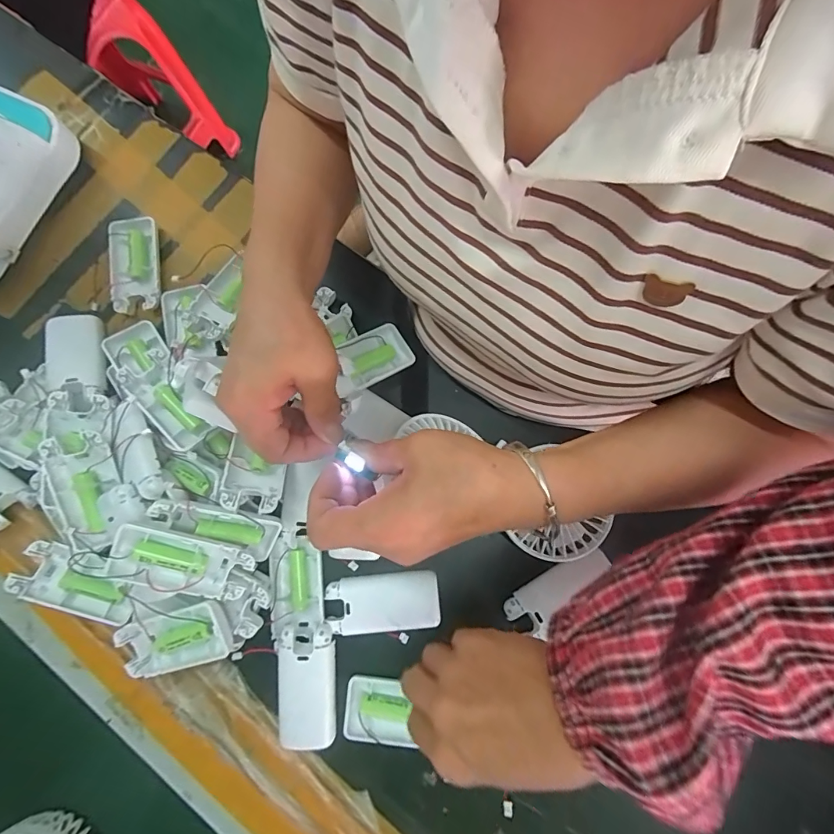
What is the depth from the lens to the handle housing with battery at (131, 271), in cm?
41.4
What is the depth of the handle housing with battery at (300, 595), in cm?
35.0
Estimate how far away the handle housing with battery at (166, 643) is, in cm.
32.5
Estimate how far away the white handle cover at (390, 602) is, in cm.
35.0
